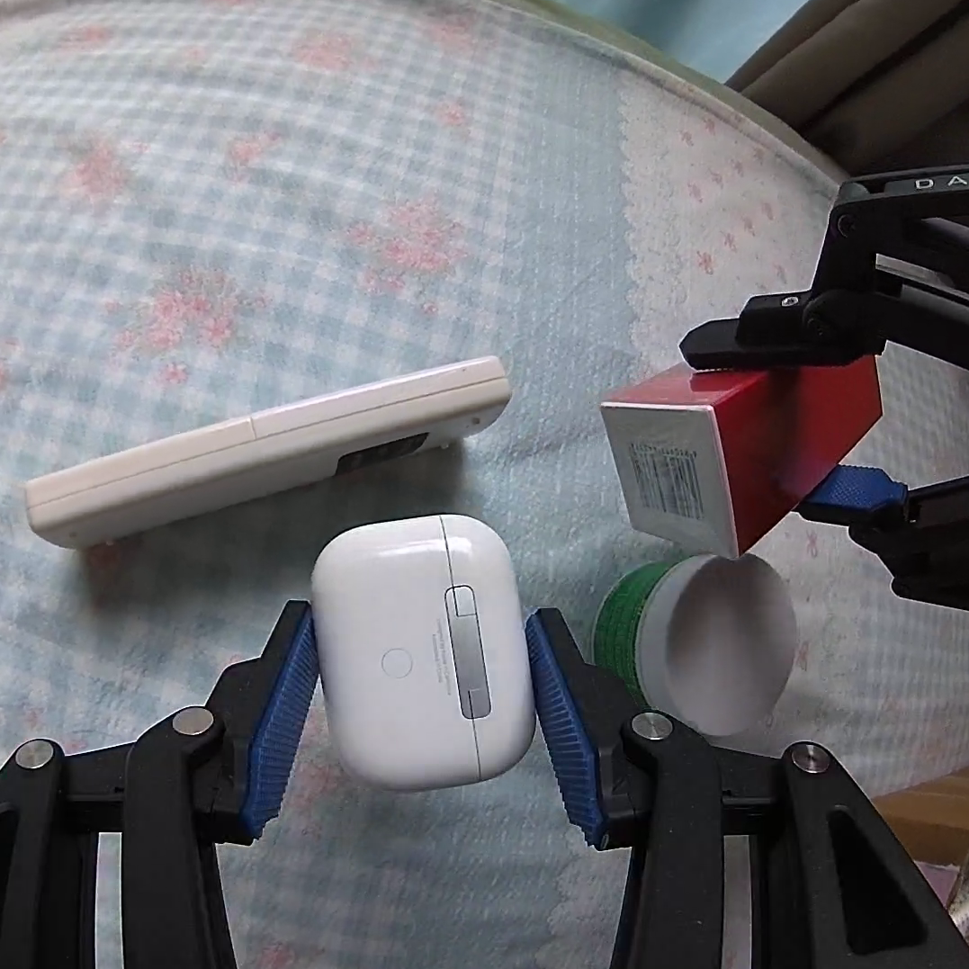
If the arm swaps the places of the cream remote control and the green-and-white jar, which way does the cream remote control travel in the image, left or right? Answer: right
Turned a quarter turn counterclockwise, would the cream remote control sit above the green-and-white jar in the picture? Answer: no
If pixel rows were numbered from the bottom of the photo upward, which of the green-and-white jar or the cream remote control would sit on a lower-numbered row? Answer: the green-and-white jar
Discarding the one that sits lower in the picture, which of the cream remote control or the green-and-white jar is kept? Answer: the cream remote control
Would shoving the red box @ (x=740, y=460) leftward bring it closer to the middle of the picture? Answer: yes
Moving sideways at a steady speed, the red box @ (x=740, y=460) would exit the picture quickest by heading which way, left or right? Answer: right
